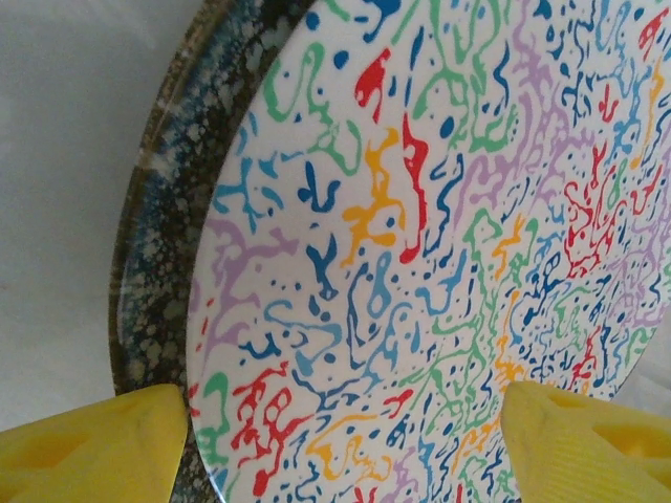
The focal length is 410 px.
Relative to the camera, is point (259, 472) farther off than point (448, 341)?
Nope.
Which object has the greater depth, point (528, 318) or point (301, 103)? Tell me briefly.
Point (528, 318) is the farther one.
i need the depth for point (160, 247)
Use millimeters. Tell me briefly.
88mm.
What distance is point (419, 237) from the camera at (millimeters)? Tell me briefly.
Around 124mm.
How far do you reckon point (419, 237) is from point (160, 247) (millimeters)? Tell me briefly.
Around 72mm.
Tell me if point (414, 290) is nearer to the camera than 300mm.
Yep.
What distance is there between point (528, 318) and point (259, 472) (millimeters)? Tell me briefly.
The distance is about 119mm.
